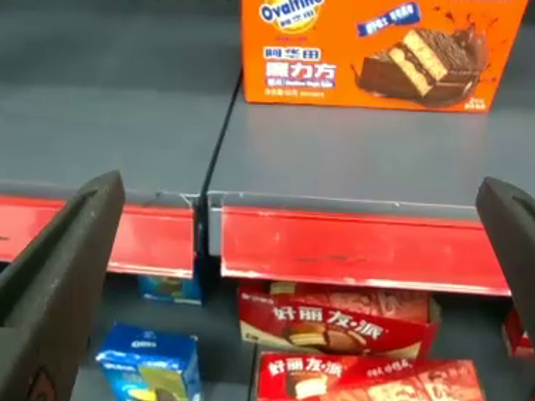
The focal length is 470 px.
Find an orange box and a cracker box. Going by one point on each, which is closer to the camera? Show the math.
Orange box: at (381, 26), depth ≈ 28.2 cm
Cracker box: at (337, 400), depth ≈ 45.5 cm
Depths: 28.2 < 45.5
Closer: orange box
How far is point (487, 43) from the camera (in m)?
0.283
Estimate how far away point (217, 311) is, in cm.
64.3
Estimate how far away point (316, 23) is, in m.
0.284
